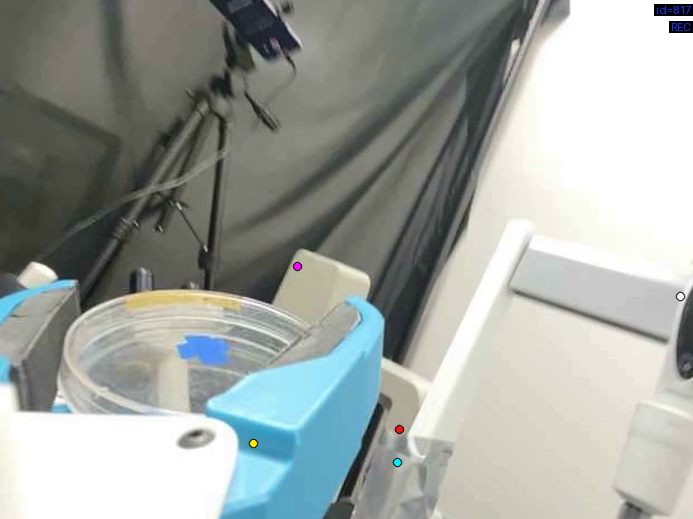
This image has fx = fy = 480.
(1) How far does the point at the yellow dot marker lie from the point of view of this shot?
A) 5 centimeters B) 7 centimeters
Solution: B
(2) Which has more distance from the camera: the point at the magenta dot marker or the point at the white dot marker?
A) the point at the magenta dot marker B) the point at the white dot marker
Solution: A
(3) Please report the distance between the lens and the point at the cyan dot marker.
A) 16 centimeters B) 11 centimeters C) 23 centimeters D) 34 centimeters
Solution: D
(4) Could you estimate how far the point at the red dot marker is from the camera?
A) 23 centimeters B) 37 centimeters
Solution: B
